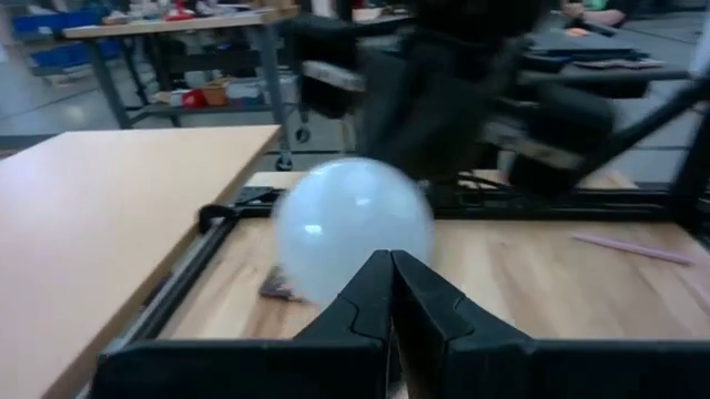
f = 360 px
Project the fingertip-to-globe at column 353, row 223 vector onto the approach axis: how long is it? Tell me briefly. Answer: Something like 0.7 inches.
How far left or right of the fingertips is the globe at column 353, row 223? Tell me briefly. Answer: Around 0.5 inches to the left.
